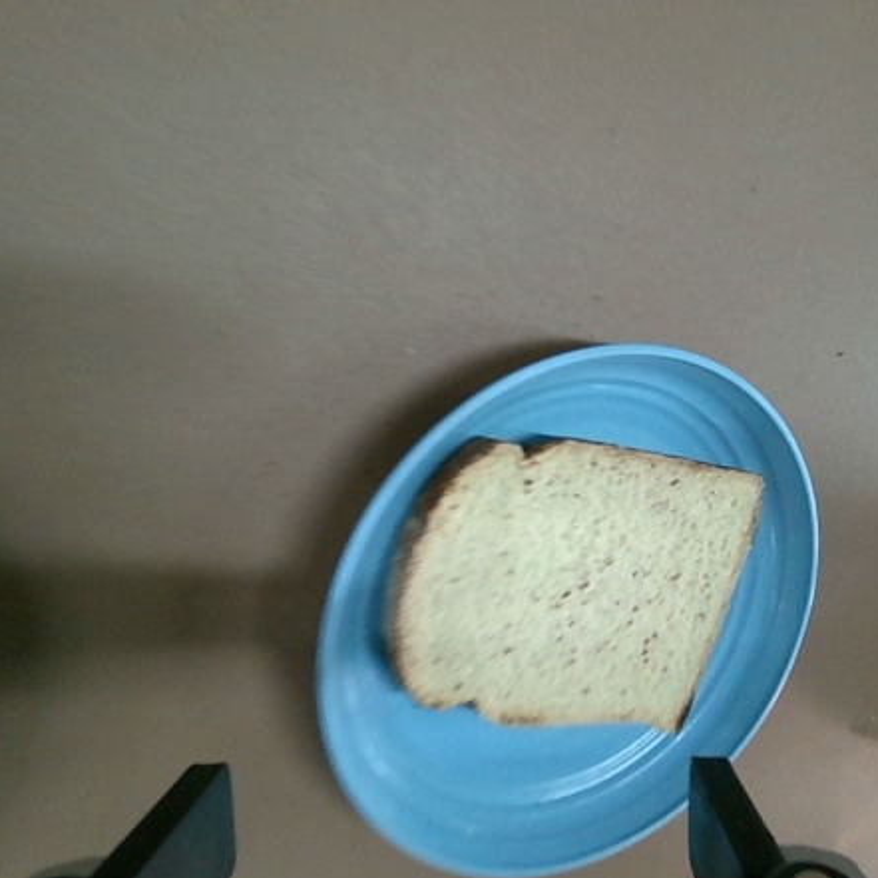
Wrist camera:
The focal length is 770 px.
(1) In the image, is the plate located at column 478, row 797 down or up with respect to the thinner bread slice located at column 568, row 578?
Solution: Down
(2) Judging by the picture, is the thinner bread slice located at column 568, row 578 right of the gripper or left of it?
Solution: Right
